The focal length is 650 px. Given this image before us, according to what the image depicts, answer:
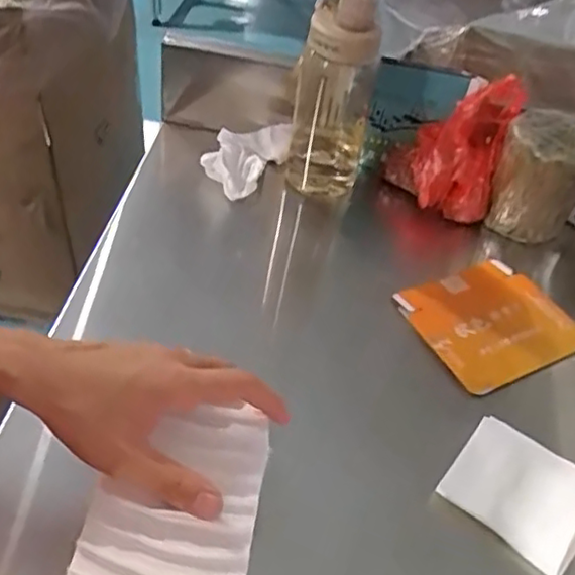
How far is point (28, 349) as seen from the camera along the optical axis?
368mm

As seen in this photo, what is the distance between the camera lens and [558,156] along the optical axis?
0.653 meters

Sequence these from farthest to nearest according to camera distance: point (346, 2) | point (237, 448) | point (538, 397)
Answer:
point (346, 2) → point (538, 397) → point (237, 448)

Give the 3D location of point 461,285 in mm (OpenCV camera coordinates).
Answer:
(174, -1, 661)

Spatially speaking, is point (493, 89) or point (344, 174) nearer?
point (493, 89)

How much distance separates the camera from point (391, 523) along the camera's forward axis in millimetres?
502

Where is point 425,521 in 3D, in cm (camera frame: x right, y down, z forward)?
(10.5, 17.8, 49.7)

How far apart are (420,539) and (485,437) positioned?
9.9 centimetres

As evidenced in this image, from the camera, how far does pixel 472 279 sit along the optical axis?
67.2 centimetres

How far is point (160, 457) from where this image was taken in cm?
37.2

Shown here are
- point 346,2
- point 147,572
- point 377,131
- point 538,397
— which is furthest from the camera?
point 377,131

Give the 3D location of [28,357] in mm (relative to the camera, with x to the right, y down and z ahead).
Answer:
(-146, 40, 363)

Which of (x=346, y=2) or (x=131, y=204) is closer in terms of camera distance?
(x=346, y=2)

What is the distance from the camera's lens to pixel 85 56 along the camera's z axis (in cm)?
126.0

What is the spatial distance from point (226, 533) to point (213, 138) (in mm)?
515

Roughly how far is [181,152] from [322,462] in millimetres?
430

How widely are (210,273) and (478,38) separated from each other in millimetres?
410

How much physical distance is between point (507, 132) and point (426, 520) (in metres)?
0.415

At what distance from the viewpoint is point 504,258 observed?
2.371 ft

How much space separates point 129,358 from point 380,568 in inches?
10.18

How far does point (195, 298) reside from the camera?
0.784m

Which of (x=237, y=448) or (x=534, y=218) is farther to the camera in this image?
(x=534, y=218)

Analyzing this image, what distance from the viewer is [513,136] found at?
0.677 m
